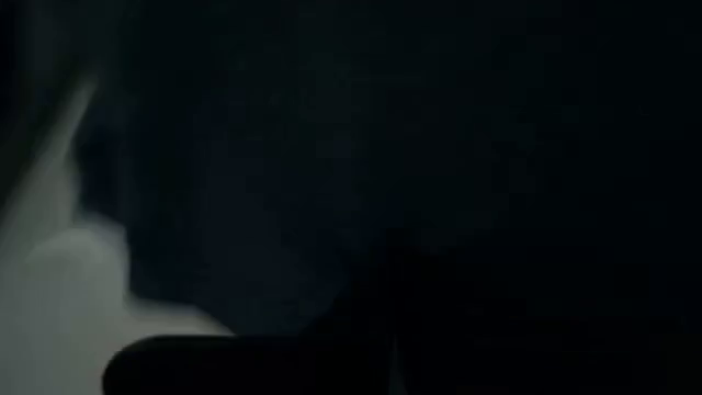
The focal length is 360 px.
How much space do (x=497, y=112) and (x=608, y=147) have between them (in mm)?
24

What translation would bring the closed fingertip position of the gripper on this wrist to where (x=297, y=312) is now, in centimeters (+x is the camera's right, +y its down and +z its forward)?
(-2.9, 2.0, 1.3)

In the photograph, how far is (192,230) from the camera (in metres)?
0.137

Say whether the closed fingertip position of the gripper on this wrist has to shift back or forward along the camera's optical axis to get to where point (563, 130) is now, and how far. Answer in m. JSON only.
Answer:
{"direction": "back", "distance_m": 0.031}

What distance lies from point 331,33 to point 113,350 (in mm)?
183

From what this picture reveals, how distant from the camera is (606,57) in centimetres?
7.2

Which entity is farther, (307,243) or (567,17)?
(307,243)

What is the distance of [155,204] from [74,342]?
11.2cm

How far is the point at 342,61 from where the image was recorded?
3.87 inches

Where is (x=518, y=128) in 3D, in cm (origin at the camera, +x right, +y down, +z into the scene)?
(3.9, -1.6, 8.2)

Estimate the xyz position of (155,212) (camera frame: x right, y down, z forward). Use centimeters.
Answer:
(-8.0, 0.5, 14.4)

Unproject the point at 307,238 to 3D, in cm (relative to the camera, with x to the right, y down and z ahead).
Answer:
(-1.4, 1.3, 11.5)

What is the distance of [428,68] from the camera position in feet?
0.290

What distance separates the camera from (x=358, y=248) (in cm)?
10.7

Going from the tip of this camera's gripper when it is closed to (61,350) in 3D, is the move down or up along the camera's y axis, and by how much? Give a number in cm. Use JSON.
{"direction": "down", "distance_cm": 6.5}

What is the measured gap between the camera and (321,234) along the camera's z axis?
11.2 cm

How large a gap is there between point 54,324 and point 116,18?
0.557 ft

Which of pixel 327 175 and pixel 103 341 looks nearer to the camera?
pixel 327 175

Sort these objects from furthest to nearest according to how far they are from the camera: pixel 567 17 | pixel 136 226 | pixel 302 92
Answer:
1. pixel 136 226
2. pixel 302 92
3. pixel 567 17

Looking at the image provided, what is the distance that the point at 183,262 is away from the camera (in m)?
0.142

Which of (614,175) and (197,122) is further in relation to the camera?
(197,122)

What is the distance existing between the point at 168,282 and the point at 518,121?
0.471ft

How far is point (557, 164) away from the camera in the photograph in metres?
0.080

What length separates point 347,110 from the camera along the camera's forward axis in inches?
3.96

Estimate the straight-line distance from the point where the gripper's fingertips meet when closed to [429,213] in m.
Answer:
0.022

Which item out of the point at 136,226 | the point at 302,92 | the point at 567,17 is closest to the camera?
the point at 567,17

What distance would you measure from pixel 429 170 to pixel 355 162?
21 millimetres
